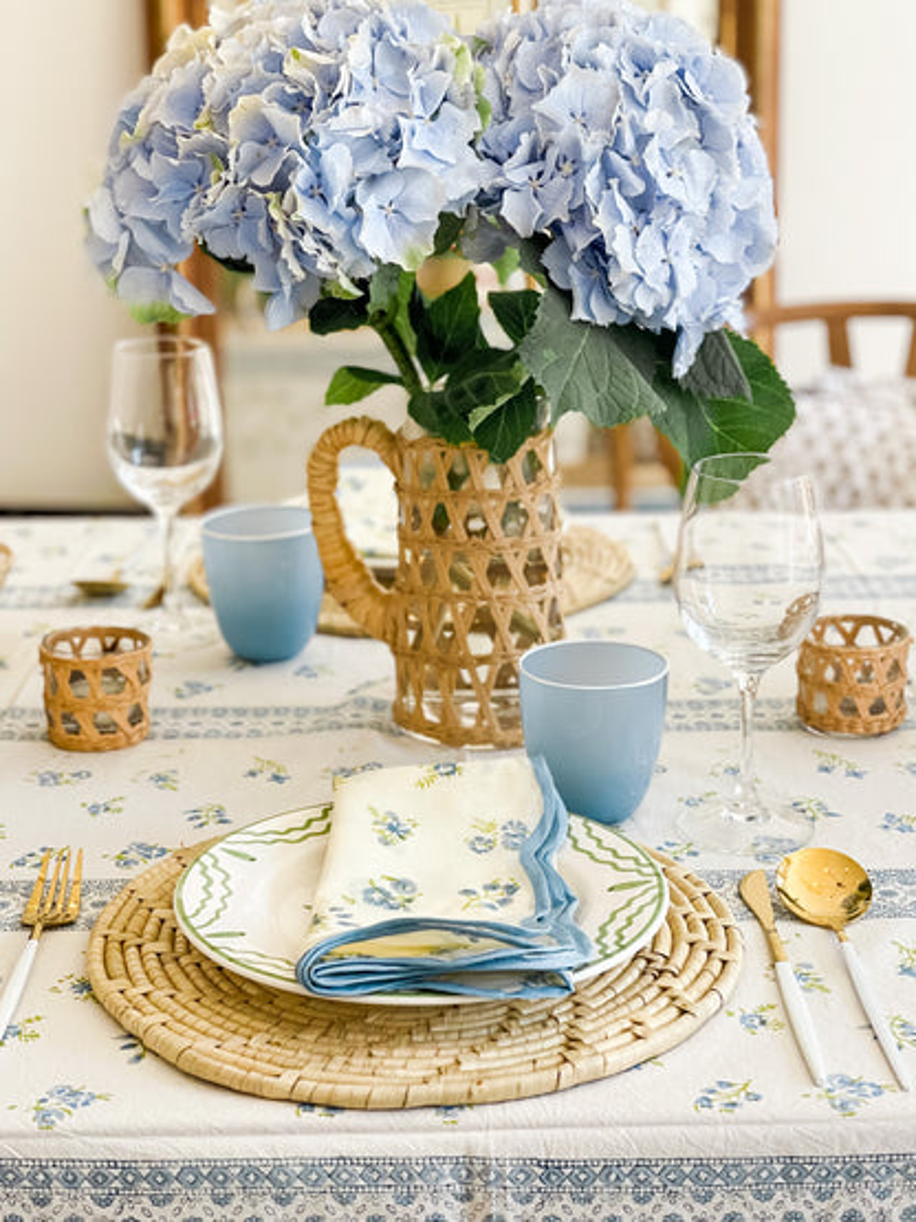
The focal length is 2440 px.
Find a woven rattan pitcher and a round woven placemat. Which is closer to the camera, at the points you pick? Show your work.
Woven rattan pitcher: at (450, 575), depth ≈ 157.5 cm
Round woven placemat: at (401, 1035), depth ≈ 122.2 cm
Depths: 122.2 < 157.5
Closer: round woven placemat
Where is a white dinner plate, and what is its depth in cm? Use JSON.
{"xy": [285, 879], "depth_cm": 135.3}
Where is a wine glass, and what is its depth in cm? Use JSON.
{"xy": [745, 622], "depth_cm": 143.2}
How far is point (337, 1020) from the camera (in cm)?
123.6
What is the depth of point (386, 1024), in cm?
122.8
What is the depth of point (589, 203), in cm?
139.8
